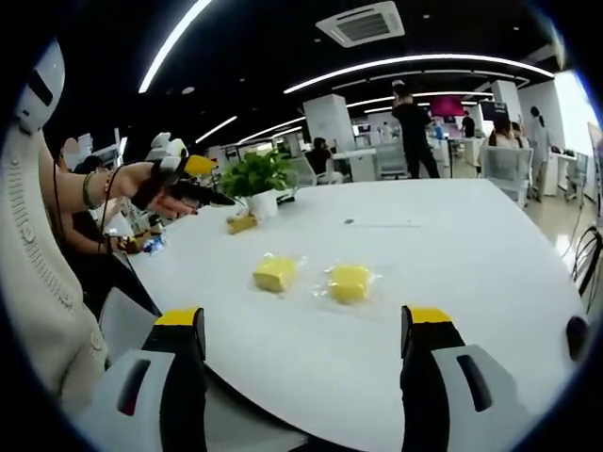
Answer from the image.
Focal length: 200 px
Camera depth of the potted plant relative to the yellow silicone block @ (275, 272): farther.
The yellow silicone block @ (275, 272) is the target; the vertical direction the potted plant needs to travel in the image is down.
